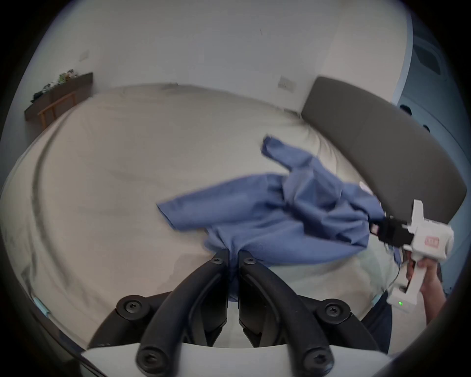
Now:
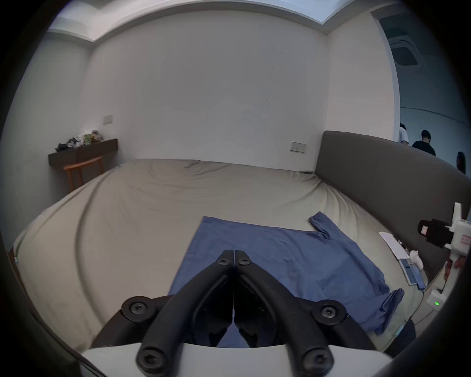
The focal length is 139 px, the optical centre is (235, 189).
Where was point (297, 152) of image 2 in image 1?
[284, 89]
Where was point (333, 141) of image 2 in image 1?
[327, 88]
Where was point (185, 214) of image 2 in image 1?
[144, 119]
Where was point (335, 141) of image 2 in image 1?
[329, 89]
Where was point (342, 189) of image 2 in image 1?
[326, 133]
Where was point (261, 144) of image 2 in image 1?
[246, 73]
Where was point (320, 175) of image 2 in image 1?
[306, 116]
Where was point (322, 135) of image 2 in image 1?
[315, 79]
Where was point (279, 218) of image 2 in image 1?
[249, 132]
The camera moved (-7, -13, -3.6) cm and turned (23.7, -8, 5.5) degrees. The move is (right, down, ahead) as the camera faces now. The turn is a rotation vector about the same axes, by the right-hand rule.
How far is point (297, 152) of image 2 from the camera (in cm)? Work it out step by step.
In image 1: (284, 89)
Lens distortion: too large to triangulate
Estimated depth ≈ 132.3 cm
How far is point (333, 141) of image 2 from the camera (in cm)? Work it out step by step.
In image 1: (327, 88)
Lens distortion: too large to triangulate
Estimated depth ≈ 103.6 cm
